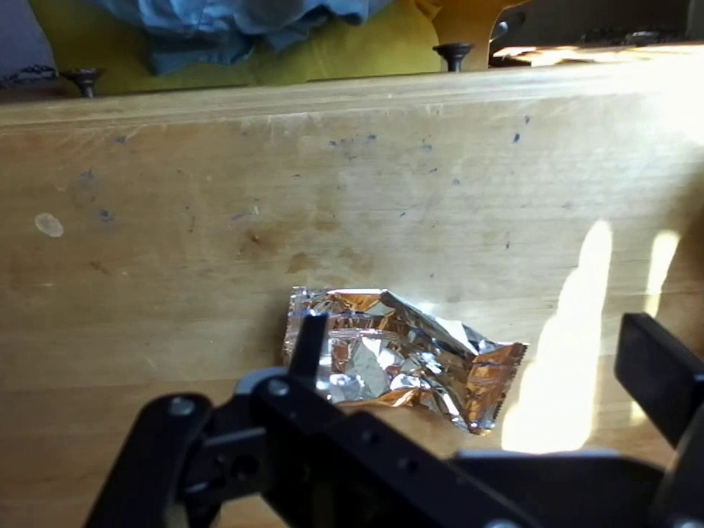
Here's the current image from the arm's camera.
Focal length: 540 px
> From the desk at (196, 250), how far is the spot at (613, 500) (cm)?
30.7 cm.
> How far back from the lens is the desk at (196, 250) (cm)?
35.2 cm.
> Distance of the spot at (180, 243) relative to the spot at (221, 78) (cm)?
14.2 cm.
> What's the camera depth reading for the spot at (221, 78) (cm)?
41.2 cm.
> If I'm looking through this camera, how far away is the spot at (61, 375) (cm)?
39.3 cm.
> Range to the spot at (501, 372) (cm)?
35.1 cm.
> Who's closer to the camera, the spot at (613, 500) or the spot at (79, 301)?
The spot at (613, 500).
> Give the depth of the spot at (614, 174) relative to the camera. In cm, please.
32.6 cm.
